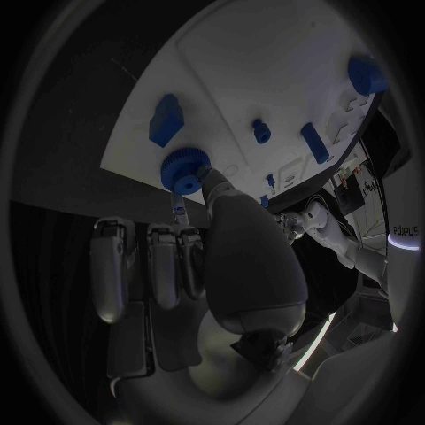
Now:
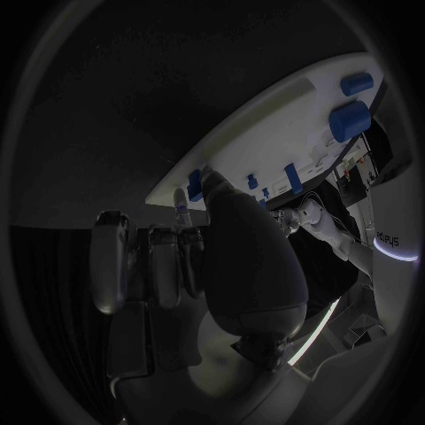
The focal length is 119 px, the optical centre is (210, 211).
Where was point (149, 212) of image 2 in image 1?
[113, 189]
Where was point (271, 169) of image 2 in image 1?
[286, 123]
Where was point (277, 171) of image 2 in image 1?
[292, 133]
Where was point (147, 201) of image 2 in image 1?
[102, 163]
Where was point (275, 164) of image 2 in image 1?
[292, 113]
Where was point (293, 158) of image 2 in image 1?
[313, 112]
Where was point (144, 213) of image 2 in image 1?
[107, 192]
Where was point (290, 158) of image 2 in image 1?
[310, 110]
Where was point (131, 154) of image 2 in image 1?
[77, 65]
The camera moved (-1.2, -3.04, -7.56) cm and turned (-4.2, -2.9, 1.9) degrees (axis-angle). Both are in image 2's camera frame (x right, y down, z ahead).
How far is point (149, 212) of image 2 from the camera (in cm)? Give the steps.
Match in image 1: (113, 189)
Lens distortion: too large to triangulate
Depth ≈ 21.2 cm
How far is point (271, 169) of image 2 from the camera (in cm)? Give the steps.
Match in image 1: (286, 123)
Lens distortion: too large to triangulate
Depth ≈ 16.0 cm
